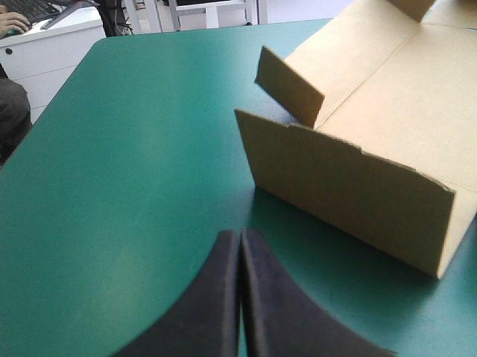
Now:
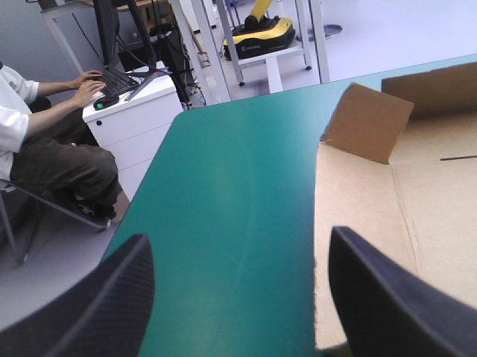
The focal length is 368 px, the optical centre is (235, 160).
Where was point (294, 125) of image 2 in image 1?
[226, 64]
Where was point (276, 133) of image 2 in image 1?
[208, 70]
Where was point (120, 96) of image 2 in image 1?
[36, 23]
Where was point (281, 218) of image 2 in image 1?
[204, 153]
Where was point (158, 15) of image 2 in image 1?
out of view
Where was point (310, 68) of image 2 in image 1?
[250, 24]
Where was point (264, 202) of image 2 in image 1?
[187, 137]
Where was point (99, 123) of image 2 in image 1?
[9, 51]
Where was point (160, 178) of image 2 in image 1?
[72, 106]
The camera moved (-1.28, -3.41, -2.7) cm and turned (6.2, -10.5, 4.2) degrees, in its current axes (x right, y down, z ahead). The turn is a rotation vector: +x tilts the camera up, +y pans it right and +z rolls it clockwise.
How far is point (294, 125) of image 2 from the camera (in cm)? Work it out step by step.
Match in image 1: (226, 64)
Lens distortion: small
Without the rotation = (226, 64) rotated by (-6.2, 10.5, -4.2) degrees = (288, 103)
Parallax in y = 103 - 125 = -22 px
Pixels from centre = 103 - 160 = -57 px
Depth = (focal length * move down - pixels from centre * move ahead) / parallax = (368 * (-3.41) - (-57) * (-2.7)) / (-22) = (-1254.88 - 153.9) / (-22) = -1408.78 / (-22) = 64.0 cm
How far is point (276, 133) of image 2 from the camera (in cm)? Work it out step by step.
Match in image 1: (208, 70)
Lens distortion: small
Without the rotation = (208, 70) rotated by (-6.2, 10.5, -4.2) degrees = (271, 111)
Parallax in y = 111 - 133 = -22 px
Pixels from centre = 111 - 160 = -49 px
Depth = (focal length * move down - pixels from centre * move ahead) / parallax = (368 * (-3.41) - (-49) * (-2.7)) / (-22) = (-1254.88 - 132.3) / (-22) = -1387.18 / (-22) = 63.1 cm
